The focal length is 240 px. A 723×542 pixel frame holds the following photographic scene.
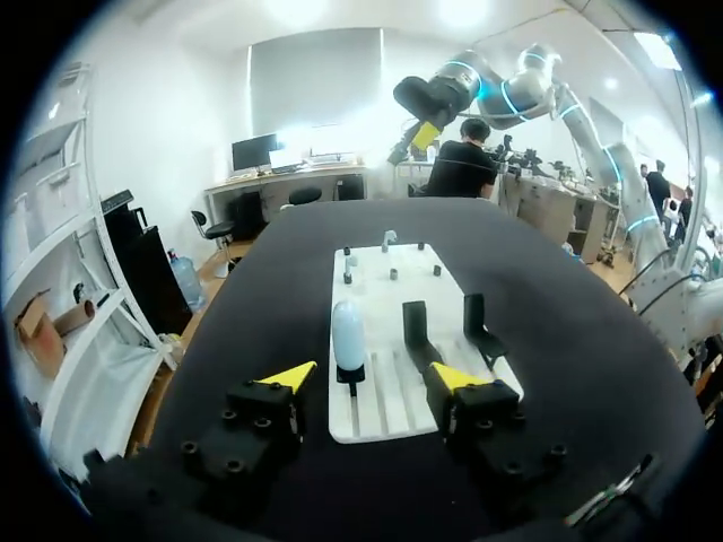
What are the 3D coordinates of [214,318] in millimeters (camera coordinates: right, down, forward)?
(-204, 55, 255)

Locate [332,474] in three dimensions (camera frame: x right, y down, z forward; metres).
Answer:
(-0.026, 0.132, 0.115)

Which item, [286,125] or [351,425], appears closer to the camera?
[351,425]

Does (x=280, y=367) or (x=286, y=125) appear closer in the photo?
(x=280, y=367)

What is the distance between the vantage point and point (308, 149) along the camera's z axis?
2187 mm

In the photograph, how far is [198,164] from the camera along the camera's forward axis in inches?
66.06

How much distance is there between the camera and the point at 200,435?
0.408 feet

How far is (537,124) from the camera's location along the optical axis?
2.080 meters

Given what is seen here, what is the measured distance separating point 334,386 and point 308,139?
2.540 meters

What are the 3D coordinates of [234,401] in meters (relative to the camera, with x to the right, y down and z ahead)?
(-0.049, 0.044, 0.065)

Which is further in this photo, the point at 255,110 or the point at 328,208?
the point at 255,110

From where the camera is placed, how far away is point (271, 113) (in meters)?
2.057

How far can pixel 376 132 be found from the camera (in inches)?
90.07

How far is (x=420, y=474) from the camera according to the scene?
11.3 centimetres

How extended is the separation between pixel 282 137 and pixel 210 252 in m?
1.427

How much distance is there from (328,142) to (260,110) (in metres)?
1.019

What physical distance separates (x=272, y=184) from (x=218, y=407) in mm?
2625

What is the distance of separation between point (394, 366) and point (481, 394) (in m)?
0.125

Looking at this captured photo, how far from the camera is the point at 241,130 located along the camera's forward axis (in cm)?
210.6

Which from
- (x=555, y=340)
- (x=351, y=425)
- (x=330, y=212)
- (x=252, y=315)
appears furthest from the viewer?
(x=330, y=212)

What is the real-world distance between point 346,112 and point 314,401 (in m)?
2.753

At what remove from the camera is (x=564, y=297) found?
25.8 centimetres

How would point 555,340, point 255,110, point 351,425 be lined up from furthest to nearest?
point 255,110
point 555,340
point 351,425
